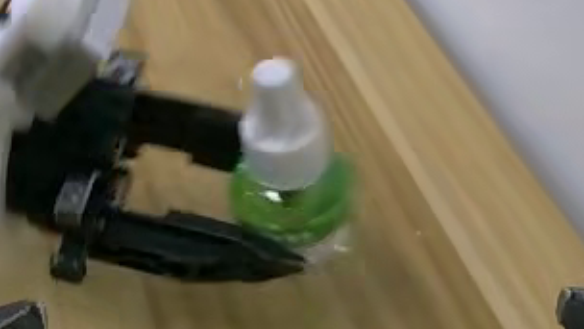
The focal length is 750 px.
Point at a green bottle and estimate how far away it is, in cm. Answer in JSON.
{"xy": [291, 185], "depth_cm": 25.1}
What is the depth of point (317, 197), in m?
0.256
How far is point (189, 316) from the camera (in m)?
0.313
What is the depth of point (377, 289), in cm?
31.6
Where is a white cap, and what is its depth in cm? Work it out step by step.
Pixel: (287, 139)
Opposite edges: (272, 61), (294, 190)
Size in pixels = √((294 - 272)² + (190 - 61)²) = 131 px
Physical size ≈ 4.5 cm
Depth = focal length · physical size / size in pixels = 750 · 4.5 / 131 = 25.8 cm
